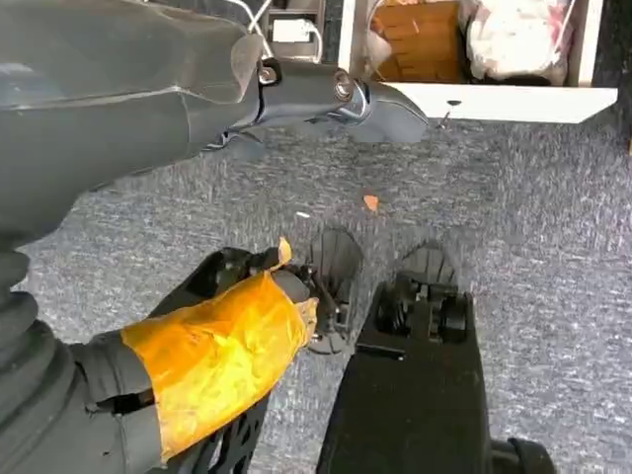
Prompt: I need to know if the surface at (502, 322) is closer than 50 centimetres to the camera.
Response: no

